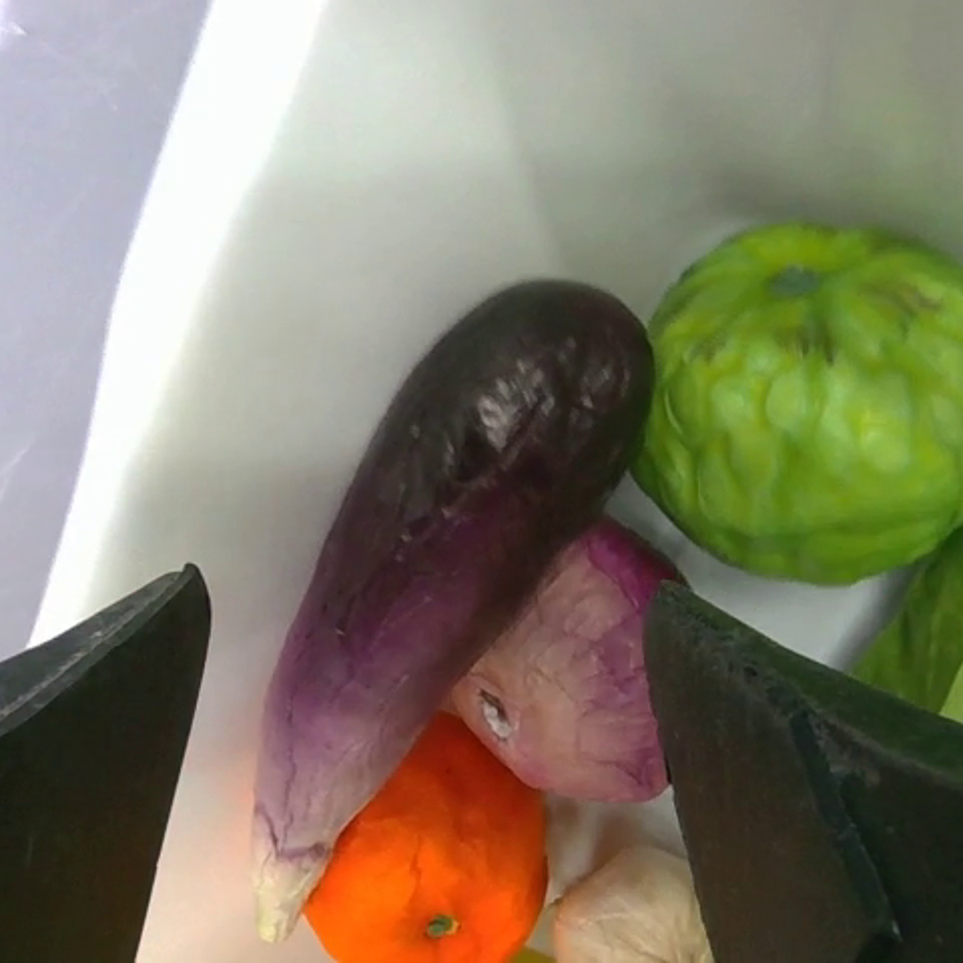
Is the white tub at [428, 149] or the eggplant at [504, 440] nearer my end effector? eggplant
